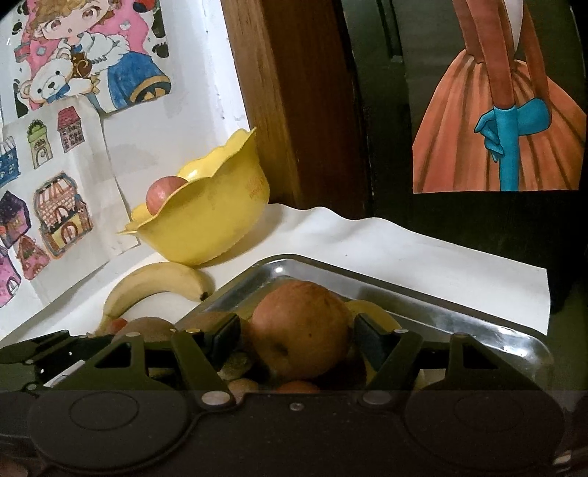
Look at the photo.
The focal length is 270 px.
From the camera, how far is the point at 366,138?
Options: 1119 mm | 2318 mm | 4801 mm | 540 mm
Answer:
540 mm
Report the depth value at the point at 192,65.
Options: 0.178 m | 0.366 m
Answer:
0.366 m
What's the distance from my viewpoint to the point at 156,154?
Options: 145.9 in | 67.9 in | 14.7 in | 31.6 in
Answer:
14.7 in
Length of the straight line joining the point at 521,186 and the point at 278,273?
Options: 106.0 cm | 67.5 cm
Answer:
67.5 cm
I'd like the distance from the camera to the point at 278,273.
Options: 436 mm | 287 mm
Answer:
287 mm
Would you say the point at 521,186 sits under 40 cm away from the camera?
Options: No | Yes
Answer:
No
